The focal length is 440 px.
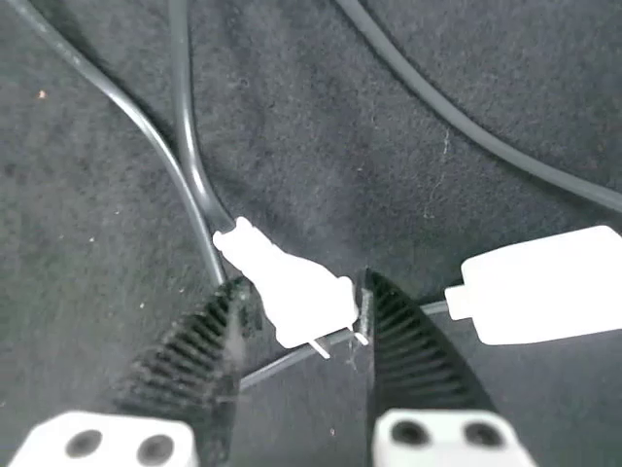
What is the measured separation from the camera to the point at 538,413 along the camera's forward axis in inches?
7.25

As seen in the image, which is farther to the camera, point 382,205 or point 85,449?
point 382,205

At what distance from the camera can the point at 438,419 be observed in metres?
0.079

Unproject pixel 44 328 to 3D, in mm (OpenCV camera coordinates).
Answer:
(-102, 39, 173)

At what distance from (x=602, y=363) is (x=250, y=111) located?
165 millimetres

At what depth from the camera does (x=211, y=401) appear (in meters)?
0.087

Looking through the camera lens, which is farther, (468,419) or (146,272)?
(146,272)

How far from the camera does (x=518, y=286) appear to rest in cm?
13.7

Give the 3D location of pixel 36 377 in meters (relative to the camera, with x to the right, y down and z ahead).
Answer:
(-0.111, 0.062, 0.183)

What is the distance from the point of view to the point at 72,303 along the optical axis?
0.550ft

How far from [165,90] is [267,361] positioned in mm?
107

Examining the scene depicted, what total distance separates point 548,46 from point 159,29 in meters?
0.113

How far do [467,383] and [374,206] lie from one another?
7.3 centimetres

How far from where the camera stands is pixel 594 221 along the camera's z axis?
0.150 meters

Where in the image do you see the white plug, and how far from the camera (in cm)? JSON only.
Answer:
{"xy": [293, 286], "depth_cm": 12.4}

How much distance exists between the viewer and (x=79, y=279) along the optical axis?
16.4 centimetres

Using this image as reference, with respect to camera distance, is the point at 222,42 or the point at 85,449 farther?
the point at 222,42

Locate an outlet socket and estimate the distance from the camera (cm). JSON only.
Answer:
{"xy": [544, 282], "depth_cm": 13.5}

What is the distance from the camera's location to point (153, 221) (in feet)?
0.503
